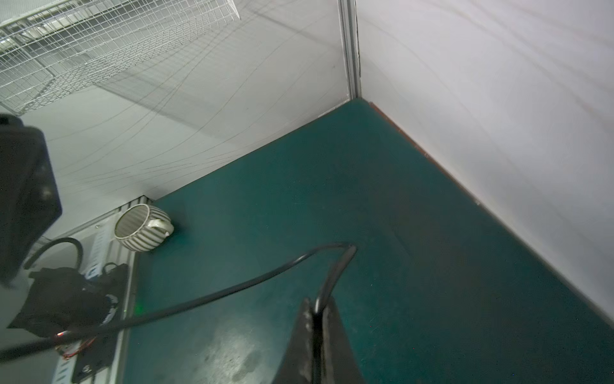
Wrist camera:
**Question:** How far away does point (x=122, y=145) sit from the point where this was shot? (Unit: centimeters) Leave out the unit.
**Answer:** 55.1

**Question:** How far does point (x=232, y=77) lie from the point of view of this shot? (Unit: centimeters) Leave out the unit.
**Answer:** 55.2

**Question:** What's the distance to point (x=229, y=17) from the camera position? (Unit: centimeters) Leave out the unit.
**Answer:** 47.6

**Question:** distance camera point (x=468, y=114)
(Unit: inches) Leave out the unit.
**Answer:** 15.2

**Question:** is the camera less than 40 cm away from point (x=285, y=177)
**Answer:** no

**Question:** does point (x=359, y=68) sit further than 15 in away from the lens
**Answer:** yes

